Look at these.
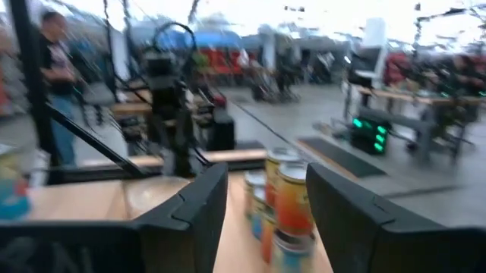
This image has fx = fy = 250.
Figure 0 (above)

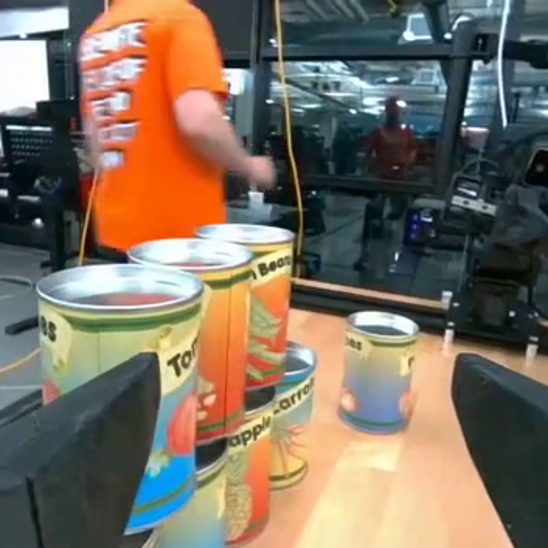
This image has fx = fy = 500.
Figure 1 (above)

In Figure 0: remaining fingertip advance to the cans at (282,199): 21.5 cm
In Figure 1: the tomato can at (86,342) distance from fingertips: 10.3 cm
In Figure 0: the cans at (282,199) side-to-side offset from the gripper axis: 4.9 cm right
